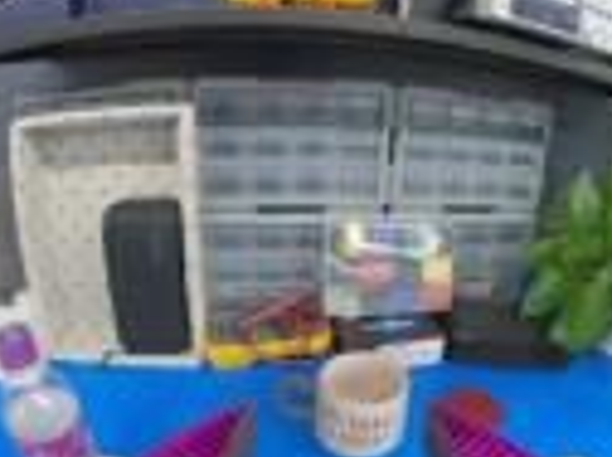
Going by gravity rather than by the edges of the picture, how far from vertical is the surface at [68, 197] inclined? 0 degrees.
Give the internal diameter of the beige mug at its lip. 0.086 m.
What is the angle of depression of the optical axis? 19 degrees.
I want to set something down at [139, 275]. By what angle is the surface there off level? 88 degrees.
